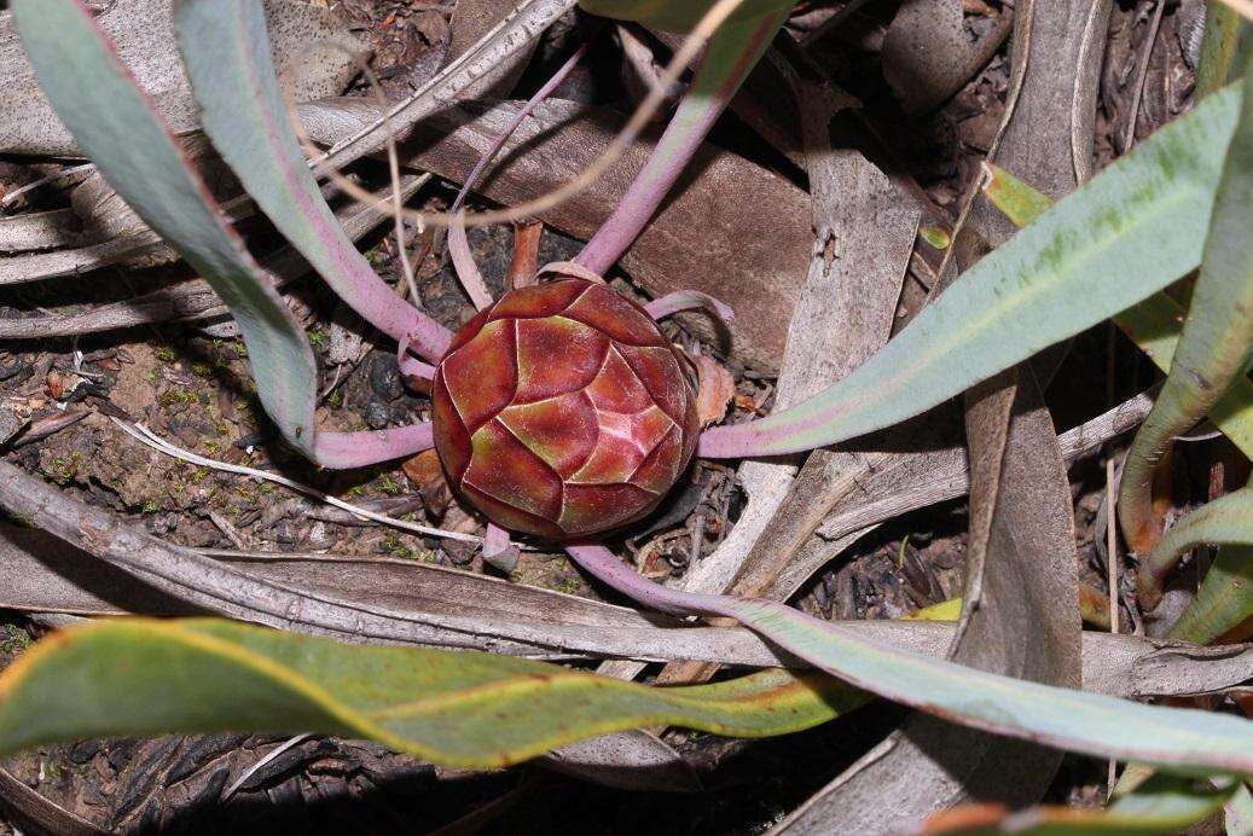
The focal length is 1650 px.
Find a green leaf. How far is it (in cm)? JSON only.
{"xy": [1027, 291], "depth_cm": 21.0}
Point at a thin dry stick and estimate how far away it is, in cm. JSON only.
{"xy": [283, 481], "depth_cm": 26.3}
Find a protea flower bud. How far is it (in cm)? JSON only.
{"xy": [564, 411], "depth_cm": 23.2}
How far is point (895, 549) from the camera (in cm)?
27.1
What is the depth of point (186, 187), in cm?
18.4
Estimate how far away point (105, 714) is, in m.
0.16
